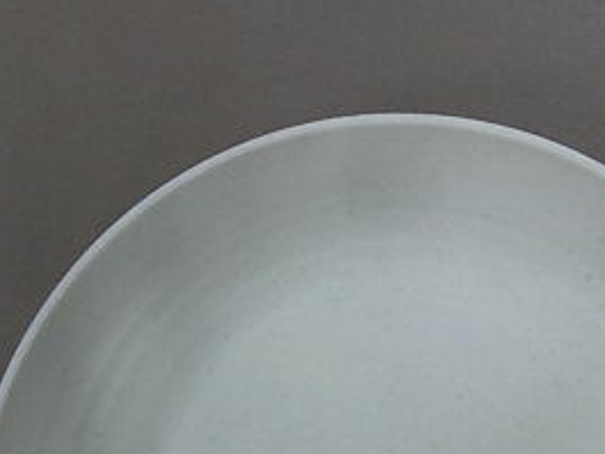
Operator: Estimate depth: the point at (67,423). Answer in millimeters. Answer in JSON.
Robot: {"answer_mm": 273}
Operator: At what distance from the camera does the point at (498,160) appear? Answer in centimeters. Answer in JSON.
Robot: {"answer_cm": 26.0}
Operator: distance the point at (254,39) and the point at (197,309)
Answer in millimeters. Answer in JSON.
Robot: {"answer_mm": 84}
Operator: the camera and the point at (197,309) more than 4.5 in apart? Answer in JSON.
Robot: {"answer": true}
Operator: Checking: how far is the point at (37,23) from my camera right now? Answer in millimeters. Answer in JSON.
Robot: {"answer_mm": 335}
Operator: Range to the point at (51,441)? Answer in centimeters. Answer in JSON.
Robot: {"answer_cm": 27.1}
